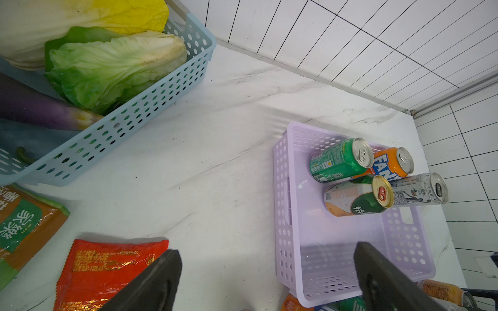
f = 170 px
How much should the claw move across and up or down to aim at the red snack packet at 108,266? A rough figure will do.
left: 174 millimetres; down: 112 millimetres
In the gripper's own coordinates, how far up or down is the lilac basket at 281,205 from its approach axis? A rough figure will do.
down: 118 millimetres
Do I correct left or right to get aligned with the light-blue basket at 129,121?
left
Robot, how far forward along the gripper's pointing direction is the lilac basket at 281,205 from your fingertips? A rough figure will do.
169 millimetres
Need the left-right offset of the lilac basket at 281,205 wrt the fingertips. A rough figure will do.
right: 42 millimetres
